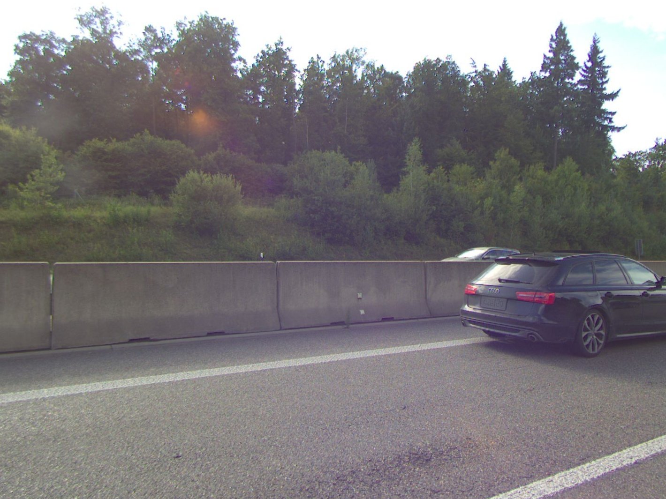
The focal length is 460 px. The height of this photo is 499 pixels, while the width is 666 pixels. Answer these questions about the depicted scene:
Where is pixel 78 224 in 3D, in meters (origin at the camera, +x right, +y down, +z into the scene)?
(-14.92, -1.41, 26.81)

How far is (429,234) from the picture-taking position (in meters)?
40.1

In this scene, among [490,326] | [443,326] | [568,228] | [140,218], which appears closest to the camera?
[490,326]

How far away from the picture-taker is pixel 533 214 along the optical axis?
43.9 meters

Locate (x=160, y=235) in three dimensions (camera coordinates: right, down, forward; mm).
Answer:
(-10531, -800, 28048)

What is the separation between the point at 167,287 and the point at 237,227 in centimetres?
2485

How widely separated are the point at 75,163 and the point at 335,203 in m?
20.1

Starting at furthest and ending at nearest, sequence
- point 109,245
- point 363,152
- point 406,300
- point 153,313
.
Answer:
point 363,152, point 109,245, point 406,300, point 153,313

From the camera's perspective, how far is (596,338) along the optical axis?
689 centimetres

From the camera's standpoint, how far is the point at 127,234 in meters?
27.1

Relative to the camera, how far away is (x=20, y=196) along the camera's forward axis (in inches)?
1180

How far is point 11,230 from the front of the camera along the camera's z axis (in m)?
23.9

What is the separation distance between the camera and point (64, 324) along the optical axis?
6.56 metres

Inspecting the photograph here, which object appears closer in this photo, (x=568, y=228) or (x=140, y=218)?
(x=140, y=218)

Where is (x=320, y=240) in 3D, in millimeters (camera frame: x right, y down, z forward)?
(-926, -627, 33752)

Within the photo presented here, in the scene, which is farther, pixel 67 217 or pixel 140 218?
pixel 140 218

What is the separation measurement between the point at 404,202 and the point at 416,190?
196cm

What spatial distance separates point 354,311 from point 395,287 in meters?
1.19

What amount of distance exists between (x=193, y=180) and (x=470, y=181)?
3537cm

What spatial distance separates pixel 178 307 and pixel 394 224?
103 feet

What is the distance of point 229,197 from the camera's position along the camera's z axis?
30117mm

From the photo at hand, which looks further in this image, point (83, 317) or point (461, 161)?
point (461, 161)

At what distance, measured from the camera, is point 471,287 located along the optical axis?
7256 mm
